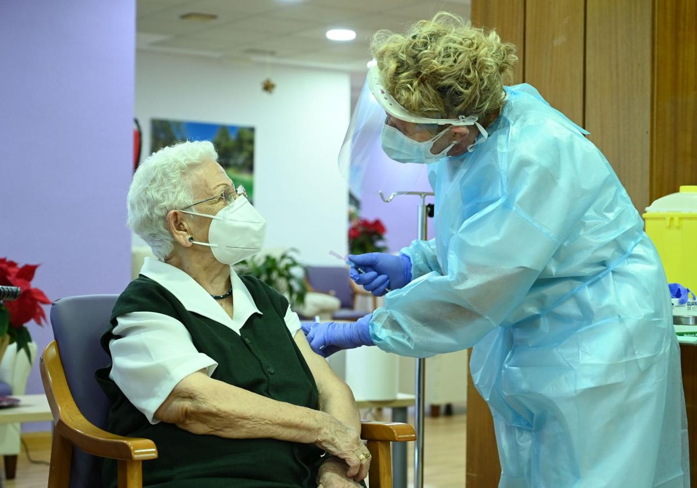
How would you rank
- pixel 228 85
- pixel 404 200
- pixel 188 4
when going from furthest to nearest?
pixel 404 200 > pixel 228 85 > pixel 188 4

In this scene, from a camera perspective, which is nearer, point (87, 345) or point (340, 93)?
point (87, 345)

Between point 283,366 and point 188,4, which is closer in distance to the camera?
point 283,366

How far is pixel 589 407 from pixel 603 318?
182 mm

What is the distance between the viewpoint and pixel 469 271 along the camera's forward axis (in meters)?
1.72

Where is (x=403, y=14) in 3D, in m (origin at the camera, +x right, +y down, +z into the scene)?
(0.43, -1.79, 6.68)

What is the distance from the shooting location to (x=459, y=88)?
5.62 feet

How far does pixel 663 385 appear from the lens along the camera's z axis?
1.77 m

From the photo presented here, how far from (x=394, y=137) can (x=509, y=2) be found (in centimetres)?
129

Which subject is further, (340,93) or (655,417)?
(340,93)

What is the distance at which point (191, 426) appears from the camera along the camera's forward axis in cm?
169

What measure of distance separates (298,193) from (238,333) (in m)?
7.10

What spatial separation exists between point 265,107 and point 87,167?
444cm

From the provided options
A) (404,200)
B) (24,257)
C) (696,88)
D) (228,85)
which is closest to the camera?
(696,88)

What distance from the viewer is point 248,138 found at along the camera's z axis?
342 inches

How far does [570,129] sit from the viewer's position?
1783mm

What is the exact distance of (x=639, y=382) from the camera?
173 centimetres

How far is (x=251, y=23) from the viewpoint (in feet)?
22.9

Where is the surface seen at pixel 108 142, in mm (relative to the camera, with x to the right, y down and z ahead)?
(-1274, -537, 4551)

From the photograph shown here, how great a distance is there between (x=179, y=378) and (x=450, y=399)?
3976 millimetres

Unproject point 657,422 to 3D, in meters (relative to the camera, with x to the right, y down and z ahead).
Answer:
(0.63, 0.36, 1.74)

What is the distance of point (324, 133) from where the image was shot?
29.7ft

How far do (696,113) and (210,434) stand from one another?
1.68m
